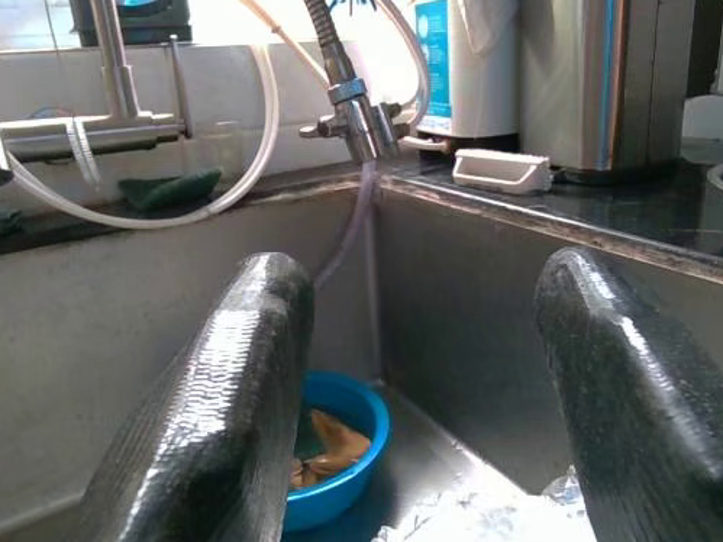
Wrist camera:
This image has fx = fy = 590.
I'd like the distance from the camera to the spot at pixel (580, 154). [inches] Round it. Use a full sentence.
The spot at pixel (580, 154) has a depth from the camera of 17in.

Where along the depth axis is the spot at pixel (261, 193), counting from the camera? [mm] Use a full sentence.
The camera sees the spot at pixel (261, 193) at a depth of 501mm.

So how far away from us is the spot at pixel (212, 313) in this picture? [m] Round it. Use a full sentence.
From the viewpoint of this photo, the spot at pixel (212, 313) is 0.08m away.

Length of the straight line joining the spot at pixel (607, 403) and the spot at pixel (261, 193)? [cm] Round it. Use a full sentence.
Measured point to point, the spot at pixel (607, 403) and the spot at pixel (261, 193) are 45cm apart.

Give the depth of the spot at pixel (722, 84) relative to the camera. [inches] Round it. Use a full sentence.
From the viewpoint of this photo, the spot at pixel (722, 84) is 23in away.

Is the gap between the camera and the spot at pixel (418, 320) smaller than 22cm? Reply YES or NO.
NO

